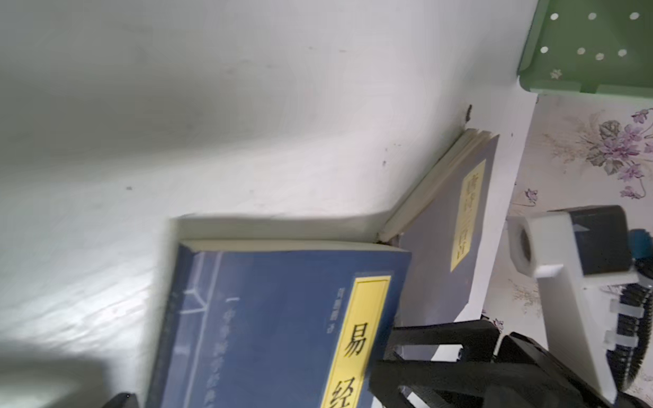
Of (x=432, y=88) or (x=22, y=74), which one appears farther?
(x=432, y=88)

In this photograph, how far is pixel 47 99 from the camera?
0.068 m

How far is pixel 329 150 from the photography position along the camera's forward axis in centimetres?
14.4

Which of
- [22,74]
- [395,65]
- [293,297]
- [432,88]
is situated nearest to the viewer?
[22,74]

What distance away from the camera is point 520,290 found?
62.4 cm

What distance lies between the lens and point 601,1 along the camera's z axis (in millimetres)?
334

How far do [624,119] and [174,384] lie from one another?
619 millimetres

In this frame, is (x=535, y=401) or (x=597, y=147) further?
(x=597, y=147)

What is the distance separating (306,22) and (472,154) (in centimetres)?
17.8

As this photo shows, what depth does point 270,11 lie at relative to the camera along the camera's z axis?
0.340 feet

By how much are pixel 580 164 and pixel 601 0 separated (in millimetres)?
268

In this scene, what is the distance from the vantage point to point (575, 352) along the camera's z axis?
0.597 ft

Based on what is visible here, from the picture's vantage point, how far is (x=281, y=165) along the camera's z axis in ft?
0.408

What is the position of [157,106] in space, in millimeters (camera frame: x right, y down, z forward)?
(-41, -22, 85)

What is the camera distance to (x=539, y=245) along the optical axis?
18.0 cm

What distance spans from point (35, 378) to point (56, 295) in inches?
0.76

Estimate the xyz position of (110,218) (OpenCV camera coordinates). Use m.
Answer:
(-0.052, 0.003, 0.084)

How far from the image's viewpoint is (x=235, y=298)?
0.115 m

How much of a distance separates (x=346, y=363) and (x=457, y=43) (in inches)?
7.33

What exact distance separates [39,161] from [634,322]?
0.249m

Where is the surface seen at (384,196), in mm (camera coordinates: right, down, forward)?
(30, -4, 194)

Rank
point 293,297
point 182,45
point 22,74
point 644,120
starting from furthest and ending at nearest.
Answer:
point 644,120 > point 293,297 > point 182,45 > point 22,74

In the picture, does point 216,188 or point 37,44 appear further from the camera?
point 216,188
